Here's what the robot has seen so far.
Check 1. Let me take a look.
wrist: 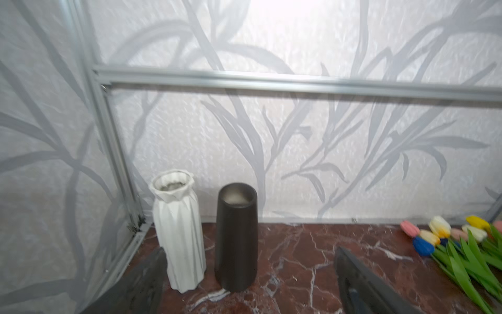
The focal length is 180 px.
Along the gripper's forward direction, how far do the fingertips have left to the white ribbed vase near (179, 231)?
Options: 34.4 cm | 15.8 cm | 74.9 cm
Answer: 15.8 cm
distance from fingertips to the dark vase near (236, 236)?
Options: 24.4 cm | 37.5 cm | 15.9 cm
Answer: 24.4 cm
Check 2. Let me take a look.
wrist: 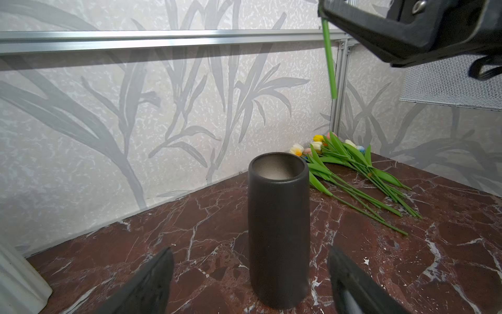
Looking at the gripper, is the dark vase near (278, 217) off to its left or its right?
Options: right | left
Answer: right
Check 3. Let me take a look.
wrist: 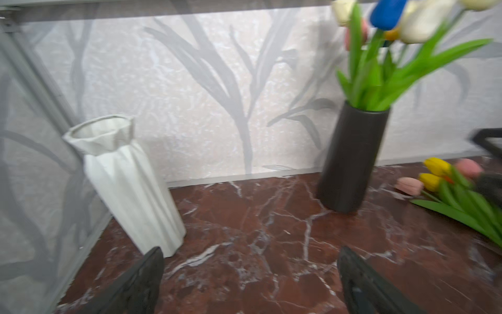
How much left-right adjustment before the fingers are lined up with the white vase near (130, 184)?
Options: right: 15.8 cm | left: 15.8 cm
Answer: left: 15.8 cm
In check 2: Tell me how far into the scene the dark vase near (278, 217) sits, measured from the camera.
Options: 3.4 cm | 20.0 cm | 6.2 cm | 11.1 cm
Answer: 20.0 cm
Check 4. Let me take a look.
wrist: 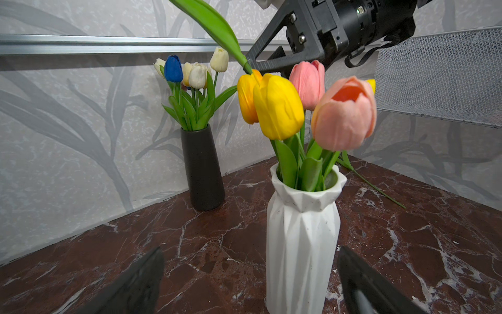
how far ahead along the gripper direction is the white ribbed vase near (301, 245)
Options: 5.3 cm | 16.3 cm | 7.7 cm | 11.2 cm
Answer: 5.3 cm
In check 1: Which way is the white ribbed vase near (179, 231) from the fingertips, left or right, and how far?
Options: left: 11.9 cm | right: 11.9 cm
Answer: left: 11.9 cm
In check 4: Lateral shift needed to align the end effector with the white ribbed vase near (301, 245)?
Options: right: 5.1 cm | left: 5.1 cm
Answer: right: 5.1 cm
